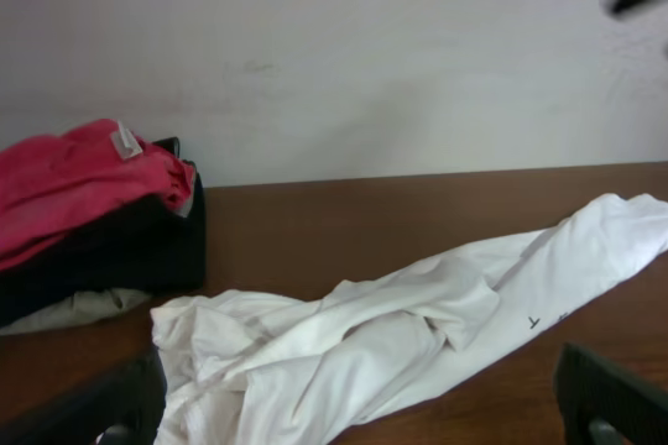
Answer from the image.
Must the end effector translate rightward to align with the white cloth located at (90, 307)?
No
How much distance separates the camera from the dark garment located at (136, 249) in mm? No need to be exact.
Approximately 380 millimetres
How far should I advance the hand so its fingertips are level with the white cloth located at (90, 307) in mm? No need to be exact.
Approximately 200 millimetres
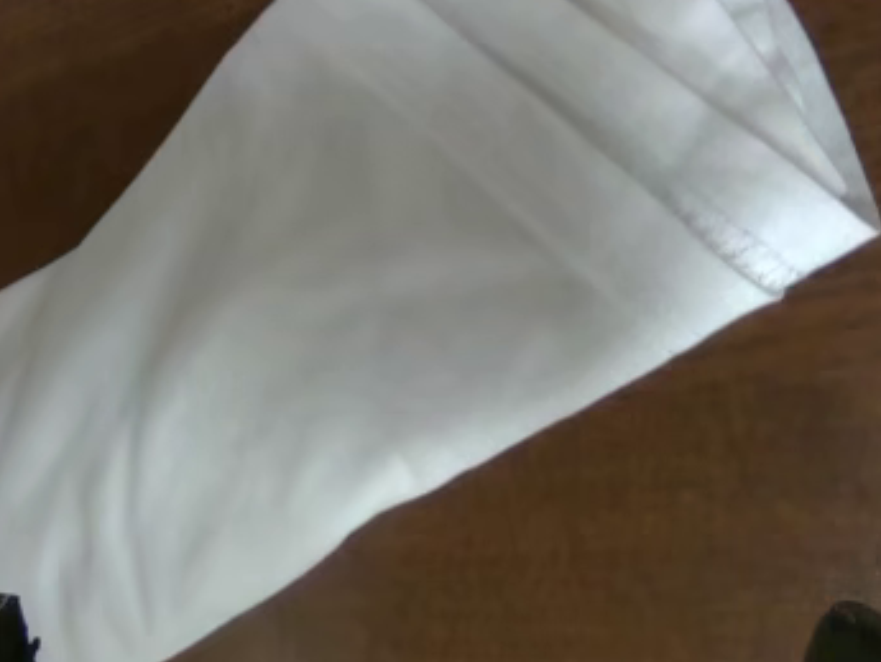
How much distance separates the camera from the white cloth located at (453, 213) in mm? No need to be exact.
Approximately 187 millimetres
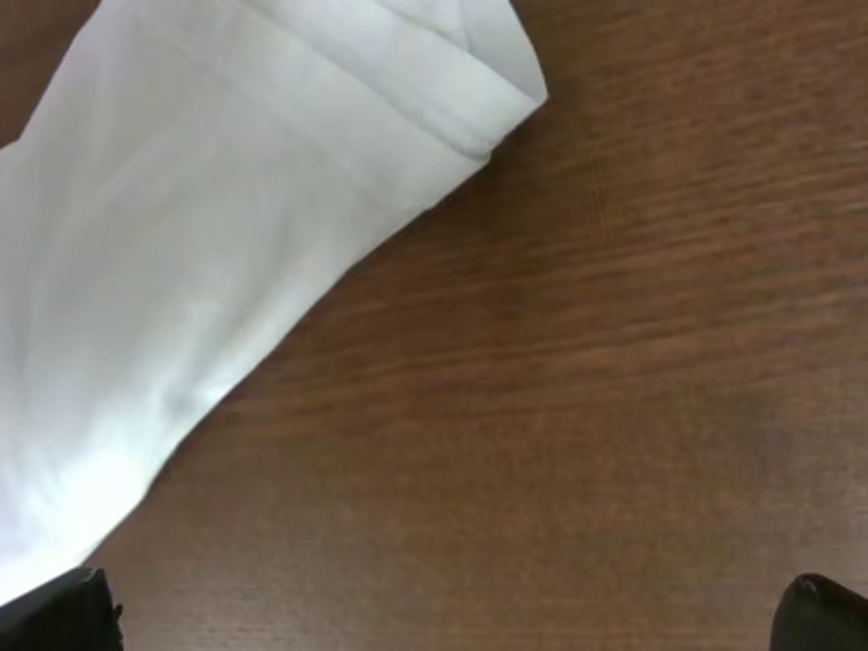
How much distance separates the camera from the white cloth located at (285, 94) in mm? No need to be exact.
Approximately 193 millimetres
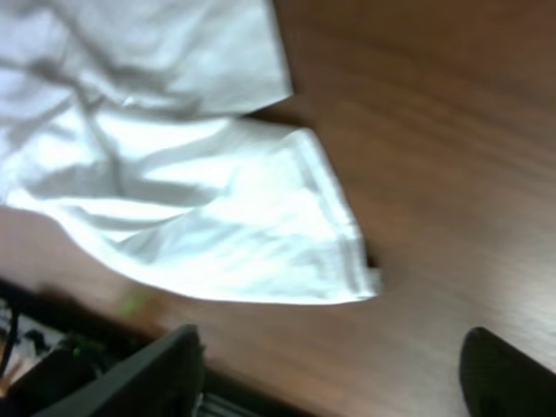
How much distance separates the camera from the white cloth located at (191, 192) in mm? No need to be exact.
Approximately 315 millimetres
